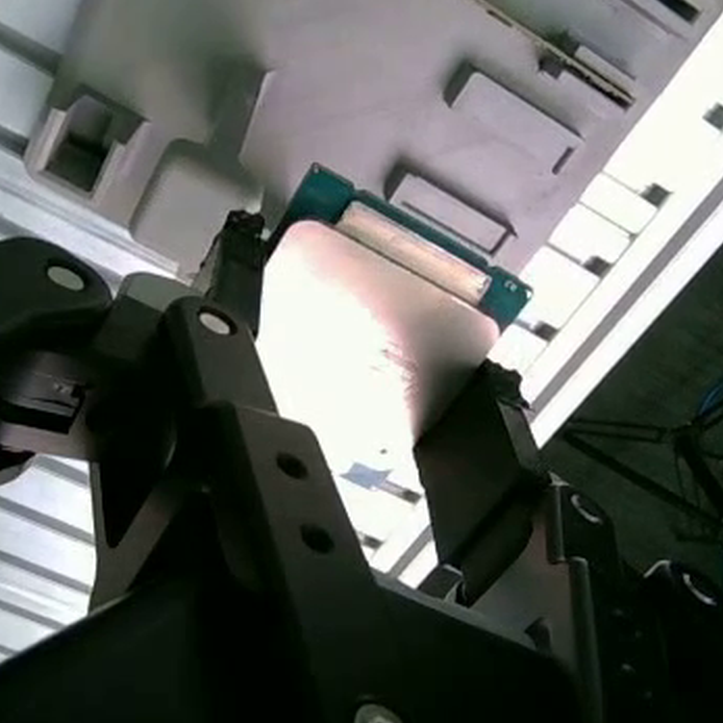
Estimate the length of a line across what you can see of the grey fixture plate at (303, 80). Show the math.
Physical size ≈ 24.9 cm
Edges: (57, 80), (669, 80)
Apparent size = 669 − 57 = 612 px
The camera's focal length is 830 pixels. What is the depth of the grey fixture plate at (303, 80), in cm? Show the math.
Depth = focal length × physical size ÷ apparent size = 830 × 24.9 ÷ 612 = 33.8 cm
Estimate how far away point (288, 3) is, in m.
0.320
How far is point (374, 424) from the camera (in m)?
0.153
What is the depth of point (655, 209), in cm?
36.9
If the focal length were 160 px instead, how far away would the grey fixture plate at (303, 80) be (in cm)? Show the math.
Depth = focal length × physical size ÷ apparent size = 160 × 24.9 ÷ 612 = 6.5 cm
